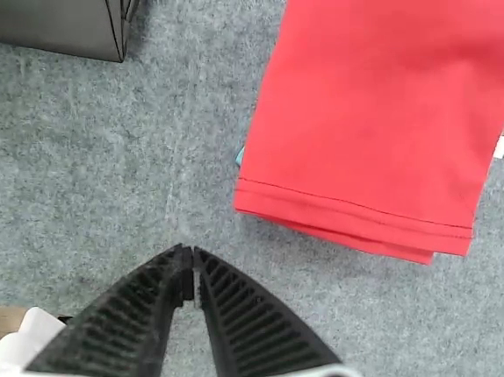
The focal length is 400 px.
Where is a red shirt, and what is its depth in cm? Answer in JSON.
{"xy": [372, 114], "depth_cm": 23.4}
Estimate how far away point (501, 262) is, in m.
0.378
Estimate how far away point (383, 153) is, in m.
0.237
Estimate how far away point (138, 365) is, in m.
0.083
